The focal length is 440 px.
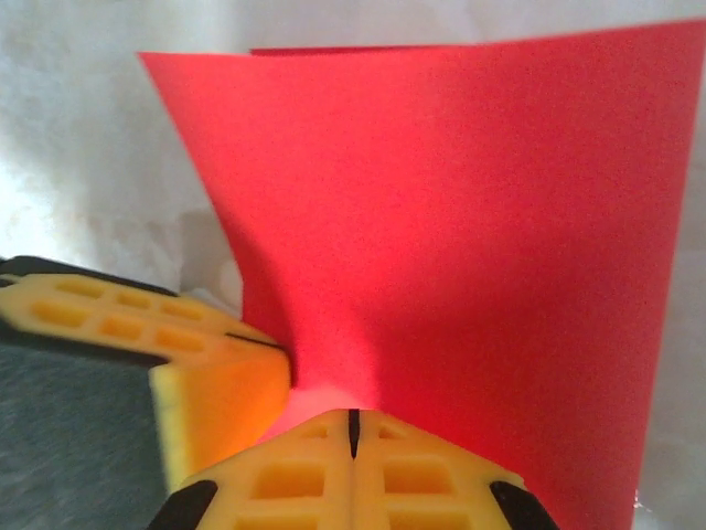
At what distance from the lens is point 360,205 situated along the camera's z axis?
93 mm

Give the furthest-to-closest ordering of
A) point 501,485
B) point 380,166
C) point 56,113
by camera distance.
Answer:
point 56,113, point 380,166, point 501,485

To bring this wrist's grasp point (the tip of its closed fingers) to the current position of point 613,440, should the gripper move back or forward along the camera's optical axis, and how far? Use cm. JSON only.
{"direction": "back", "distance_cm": 1.7}

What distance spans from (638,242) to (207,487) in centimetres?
7.6

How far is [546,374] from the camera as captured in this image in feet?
0.260

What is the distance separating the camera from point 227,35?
10.7 centimetres

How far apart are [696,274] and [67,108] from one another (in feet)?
0.606

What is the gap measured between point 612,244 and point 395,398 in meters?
0.055

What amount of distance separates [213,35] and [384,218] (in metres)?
0.067

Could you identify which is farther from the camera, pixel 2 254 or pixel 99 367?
pixel 2 254

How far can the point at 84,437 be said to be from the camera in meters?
0.080

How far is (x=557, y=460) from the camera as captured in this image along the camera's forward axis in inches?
3.18

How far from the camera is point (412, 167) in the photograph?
0.281ft

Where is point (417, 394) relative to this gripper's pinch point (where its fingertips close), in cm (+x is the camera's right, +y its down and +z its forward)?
(1.3, -0.8, 0.2)

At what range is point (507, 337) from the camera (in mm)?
82

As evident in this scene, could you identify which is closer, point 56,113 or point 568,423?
point 568,423

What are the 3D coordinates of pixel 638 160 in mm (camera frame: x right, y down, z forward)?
(44, -17, 66)

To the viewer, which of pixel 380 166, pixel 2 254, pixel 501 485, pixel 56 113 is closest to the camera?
pixel 501 485

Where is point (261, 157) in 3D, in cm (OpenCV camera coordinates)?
(-2.2, -2.7, 10.6)

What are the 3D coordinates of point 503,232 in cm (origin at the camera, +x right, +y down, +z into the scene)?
(2.7, -0.7, 7.8)

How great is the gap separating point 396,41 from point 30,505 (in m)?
0.111

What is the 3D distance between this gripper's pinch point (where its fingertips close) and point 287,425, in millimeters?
35

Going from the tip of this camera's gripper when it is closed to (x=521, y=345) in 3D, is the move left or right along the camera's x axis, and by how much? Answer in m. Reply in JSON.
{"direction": "right", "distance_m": 0.031}

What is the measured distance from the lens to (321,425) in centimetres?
8.2

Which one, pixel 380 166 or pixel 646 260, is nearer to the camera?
pixel 646 260

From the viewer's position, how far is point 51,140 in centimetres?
16.1

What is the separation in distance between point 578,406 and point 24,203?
21.5 cm
